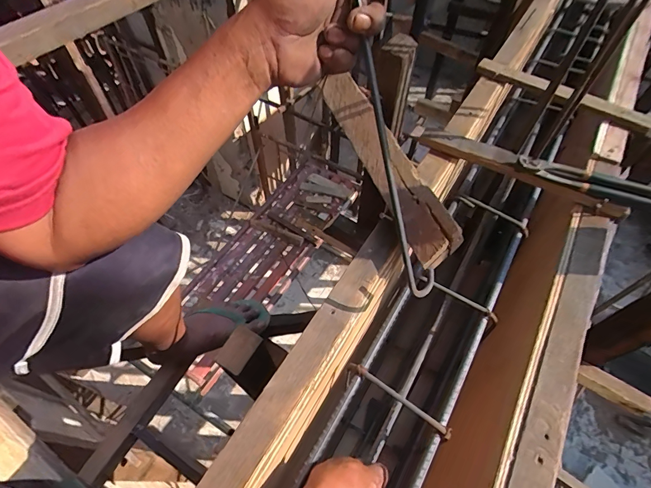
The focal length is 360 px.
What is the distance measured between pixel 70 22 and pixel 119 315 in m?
0.808

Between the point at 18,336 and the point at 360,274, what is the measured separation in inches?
14.92

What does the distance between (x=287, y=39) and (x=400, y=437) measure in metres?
0.718

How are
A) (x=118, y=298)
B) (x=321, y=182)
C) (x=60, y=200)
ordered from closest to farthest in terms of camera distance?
1. (x=60, y=200)
2. (x=118, y=298)
3. (x=321, y=182)

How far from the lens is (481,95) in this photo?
2.589 ft

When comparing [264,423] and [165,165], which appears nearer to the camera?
[165,165]

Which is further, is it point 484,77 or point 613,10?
point 613,10

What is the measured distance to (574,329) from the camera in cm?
46.2

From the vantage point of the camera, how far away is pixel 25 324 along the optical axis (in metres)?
0.347

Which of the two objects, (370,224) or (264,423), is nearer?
(264,423)

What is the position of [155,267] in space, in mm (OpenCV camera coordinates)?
(-184, 25, 393)

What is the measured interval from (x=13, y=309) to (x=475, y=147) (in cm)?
65.4

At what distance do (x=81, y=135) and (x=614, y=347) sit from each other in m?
0.961

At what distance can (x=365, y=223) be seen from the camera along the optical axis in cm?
94.7

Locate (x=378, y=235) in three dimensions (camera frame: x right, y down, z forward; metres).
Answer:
(0.082, -0.012, 0.558)

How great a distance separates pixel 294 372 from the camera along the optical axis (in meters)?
0.428

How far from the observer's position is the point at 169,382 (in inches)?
32.13

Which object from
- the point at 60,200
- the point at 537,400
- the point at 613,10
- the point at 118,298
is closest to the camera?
the point at 60,200

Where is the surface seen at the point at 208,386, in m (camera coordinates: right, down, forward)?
(-0.598, 0.729, 1.860)

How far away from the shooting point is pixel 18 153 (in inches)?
10.07

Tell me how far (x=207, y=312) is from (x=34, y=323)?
1.494 ft

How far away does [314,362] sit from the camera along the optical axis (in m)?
0.434

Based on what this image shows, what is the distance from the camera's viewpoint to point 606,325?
734 mm
